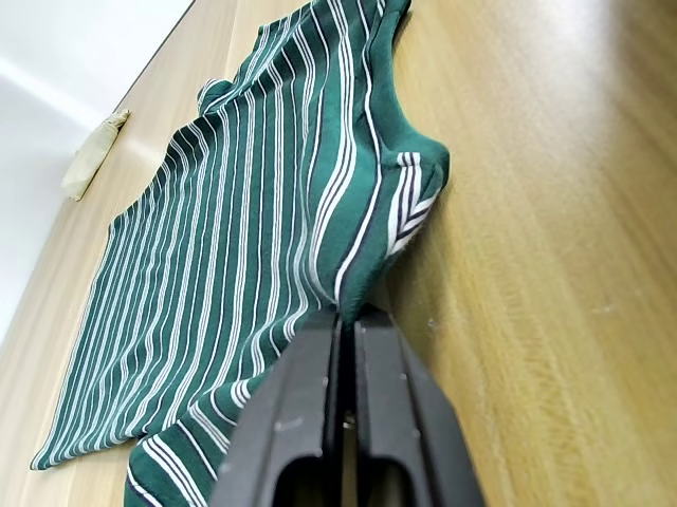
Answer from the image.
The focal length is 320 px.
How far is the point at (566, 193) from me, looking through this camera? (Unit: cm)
approximately 9.8 centimeters
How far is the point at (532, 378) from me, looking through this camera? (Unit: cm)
approximately 8.5 centimeters
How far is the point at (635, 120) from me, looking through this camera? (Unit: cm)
approximately 9.3 centimeters
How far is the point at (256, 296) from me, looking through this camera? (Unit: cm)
approximately 16.1 centimeters
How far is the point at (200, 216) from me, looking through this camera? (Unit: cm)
approximately 23.7 centimeters
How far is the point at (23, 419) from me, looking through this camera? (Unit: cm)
approximately 37.7 centimeters
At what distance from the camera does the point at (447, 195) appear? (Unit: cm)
approximately 11.4 centimeters
